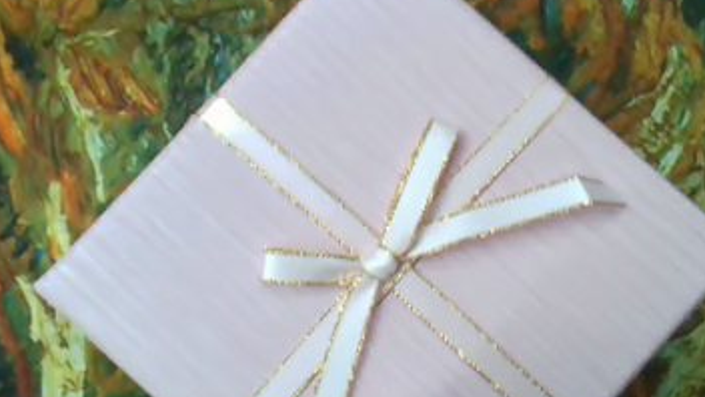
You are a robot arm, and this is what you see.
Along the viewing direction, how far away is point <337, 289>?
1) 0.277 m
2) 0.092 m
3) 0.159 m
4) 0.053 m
1)
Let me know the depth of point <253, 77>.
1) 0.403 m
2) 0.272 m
2)
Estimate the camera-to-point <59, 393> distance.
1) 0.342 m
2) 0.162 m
1)
